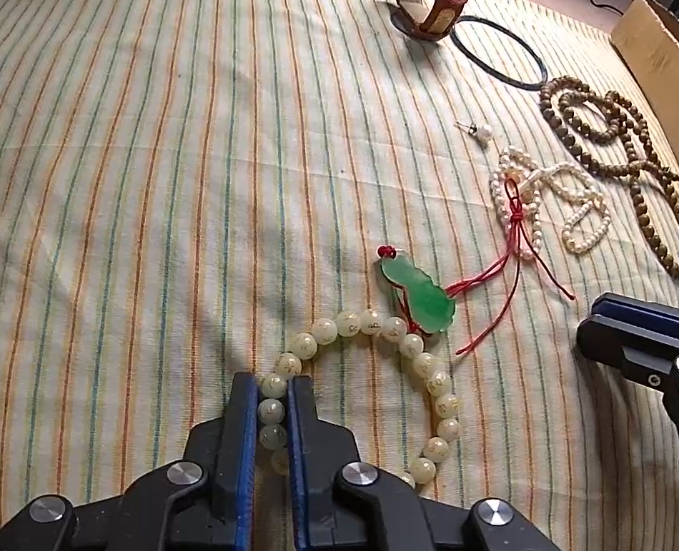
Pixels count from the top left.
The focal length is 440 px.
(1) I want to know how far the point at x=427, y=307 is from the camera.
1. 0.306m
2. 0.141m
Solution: 2. 0.141m
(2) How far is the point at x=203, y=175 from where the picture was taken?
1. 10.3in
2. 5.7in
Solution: 2. 5.7in
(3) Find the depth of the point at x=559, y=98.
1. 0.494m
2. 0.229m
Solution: 2. 0.229m
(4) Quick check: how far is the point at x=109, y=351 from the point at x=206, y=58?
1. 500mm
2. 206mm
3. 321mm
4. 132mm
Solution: 4. 132mm
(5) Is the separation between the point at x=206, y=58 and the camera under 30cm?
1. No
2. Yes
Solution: 2. Yes
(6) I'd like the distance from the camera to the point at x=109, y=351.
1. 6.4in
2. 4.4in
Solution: 2. 4.4in
